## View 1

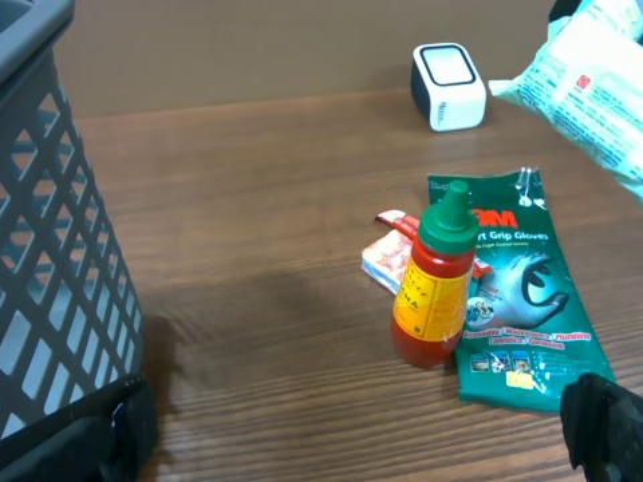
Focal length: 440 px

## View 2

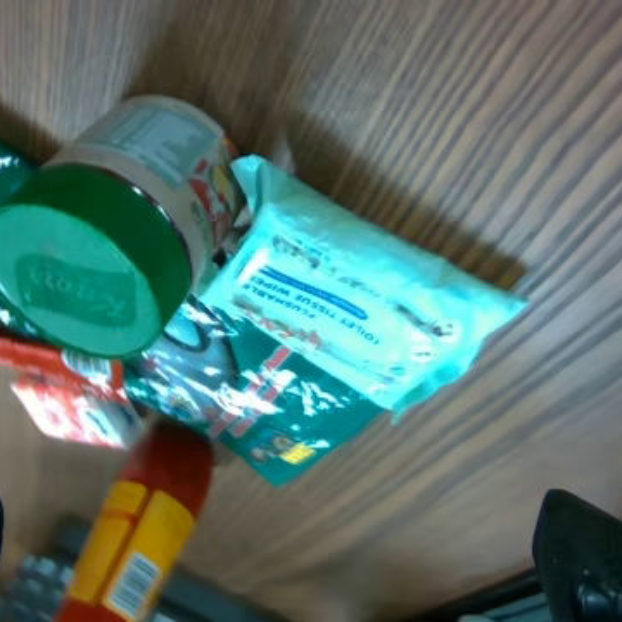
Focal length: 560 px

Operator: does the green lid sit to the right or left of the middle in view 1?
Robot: right
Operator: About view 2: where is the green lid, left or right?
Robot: left
